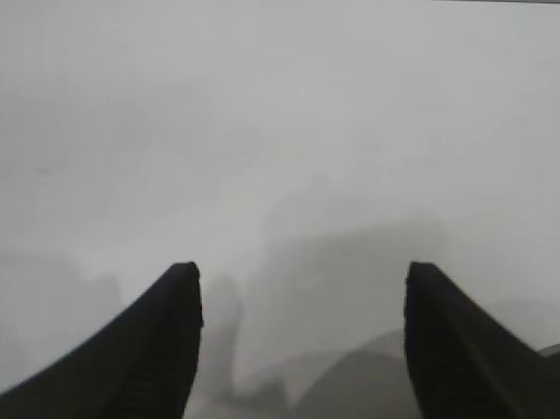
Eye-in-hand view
Find the distance between the point at <262, 41> and the camera. Answer in inches. -> 11.8
Estimate depth: the point at <459, 169>. Answer in inches. -> 12.8
Find the depth of the point at <467, 185>. Answer in inches. -> 12.7
The point at <161, 399> nearer to the lens than the point at <8, 185>? -> yep
I want to know how far the point at <421, 240> is from the camera. Answer in inches. -> 11.9
What's the distance from my viewpoint to the point at <533, 72>, in inches? -> 14.6
